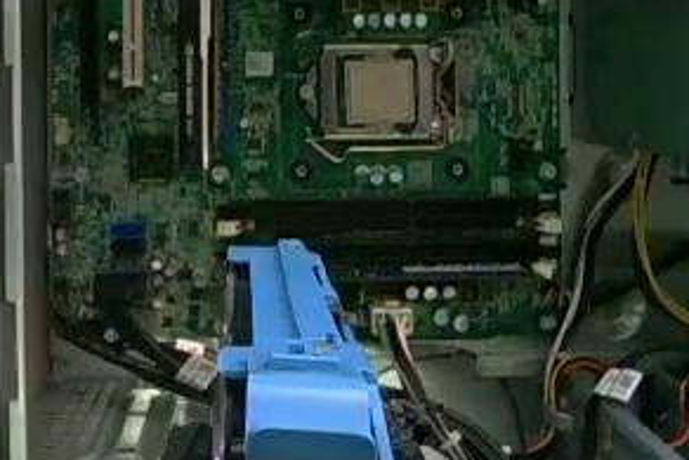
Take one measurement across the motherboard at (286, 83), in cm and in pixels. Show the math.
Physical size ~ 24.3 cm
Edge pixels: (53, 83), (560, 83)
Size in pixels = 560 - 53 = 507 px
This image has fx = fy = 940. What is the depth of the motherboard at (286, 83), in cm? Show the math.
Distance = focal length * physical size / size in pixels = 940 * 24.3 / 507 = 45.1 cm
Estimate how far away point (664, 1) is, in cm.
35.4
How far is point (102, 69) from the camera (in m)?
0.445
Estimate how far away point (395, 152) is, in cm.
44.7
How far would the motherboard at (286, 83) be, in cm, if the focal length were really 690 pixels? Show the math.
Distance = focal length * physical size / size in pixels = 690 * 24.3 / 507 = 33.1 cm
